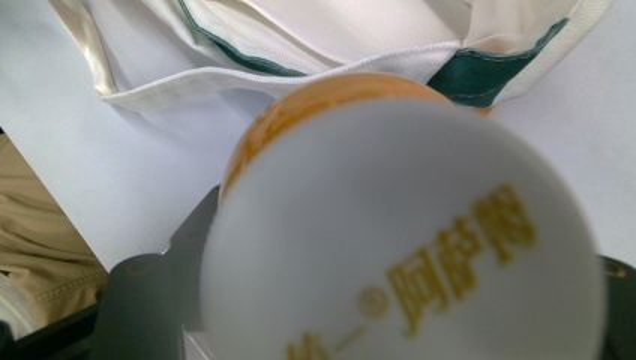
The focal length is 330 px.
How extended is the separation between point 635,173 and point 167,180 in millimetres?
345

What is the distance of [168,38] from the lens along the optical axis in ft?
0.828

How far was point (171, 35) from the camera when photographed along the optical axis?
252 mm

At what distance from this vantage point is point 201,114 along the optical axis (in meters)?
0.253

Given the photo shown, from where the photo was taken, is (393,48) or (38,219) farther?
(38,219)

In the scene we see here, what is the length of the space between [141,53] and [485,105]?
0.248m

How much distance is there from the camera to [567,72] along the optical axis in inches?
8.97

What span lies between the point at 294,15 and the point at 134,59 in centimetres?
13.1

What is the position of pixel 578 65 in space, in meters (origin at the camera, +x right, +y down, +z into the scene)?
(0.183, -0.080, 0.227)

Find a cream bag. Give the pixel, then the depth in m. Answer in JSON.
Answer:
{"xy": [338, 45], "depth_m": 0.240}

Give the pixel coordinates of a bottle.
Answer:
(360, 225)

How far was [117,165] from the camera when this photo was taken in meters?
0.262

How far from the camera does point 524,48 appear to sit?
0.413 ft

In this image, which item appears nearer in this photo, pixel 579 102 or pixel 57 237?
pixel 579 102

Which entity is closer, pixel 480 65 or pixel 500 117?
pixel 480 65

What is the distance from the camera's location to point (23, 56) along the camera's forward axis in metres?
0.263

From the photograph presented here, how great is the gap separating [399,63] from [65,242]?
424 mm

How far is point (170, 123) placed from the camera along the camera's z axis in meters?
0.256

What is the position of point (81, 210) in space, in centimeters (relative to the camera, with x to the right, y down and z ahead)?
(-19.5, 2.6, 26.8)
